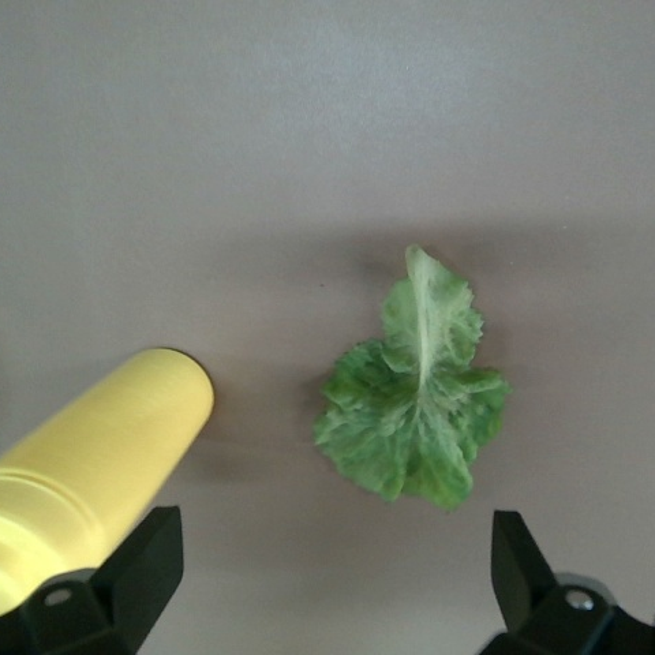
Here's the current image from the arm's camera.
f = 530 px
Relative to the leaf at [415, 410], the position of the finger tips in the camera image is lower.
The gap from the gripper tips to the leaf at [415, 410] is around 0.169 metres.
